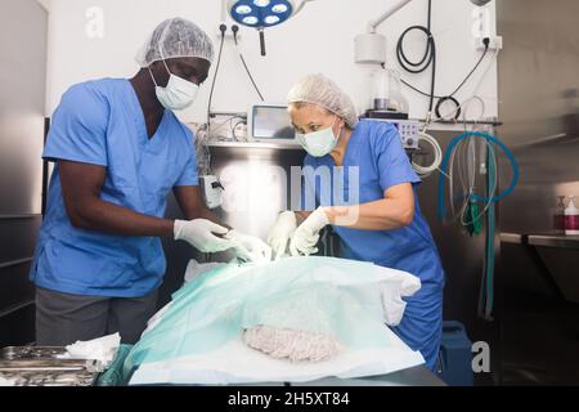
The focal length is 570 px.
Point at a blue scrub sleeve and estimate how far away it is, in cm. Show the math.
Pixel: (79, 128)
Edge pixels: (72, 160), (88, 86)
Size in the image = sqrt((88 - 72)**2 + (160 - 86)**2) = 76 px
Actual size ~ 21.1 cm
Distance from the camera = focal length * actual size / size in the image = 570 * 21.1 / 76 = 158.2 cm
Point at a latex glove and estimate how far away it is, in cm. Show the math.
Pixel: (202, 234)
Edge pixels: (174, 227), (232, 245)
Size in the image = sqrt((232 - 174)**2 + (245 - 227)**2) = 61 px
Actual size ~ 18.0 cm
Distance from the camera = focal length * actual size / size in the image = 570 * 18.0 / 61 = 168.2 cm
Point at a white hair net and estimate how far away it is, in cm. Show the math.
Pixel: (175, 43)
Edge pixels: (139, 50), (209, 37)
Size in the image = sqrt((209 - 139)**2 + (50 - 37)**2) = 71 px
Actual size ~ 21.7 cm
Distance from the camera = focal length * actual size / size in the image = 570 * 21.7 / 71 = 174.2 cm
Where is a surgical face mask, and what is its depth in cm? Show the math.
Pixel: (175, 92)
Edge pixels: (151, 76), (193, 101)
Size in the image = sqrt((193 - 151)**2 + (101 - 76)**2) = 49 px
Actual size ~ 14.9 cm
Distance from the camera = focal length * actual size / size in the image = 570 * 14.9 / 49 = 173.3 cm
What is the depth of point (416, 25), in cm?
268.5
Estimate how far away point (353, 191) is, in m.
1.929
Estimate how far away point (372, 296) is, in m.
1.309
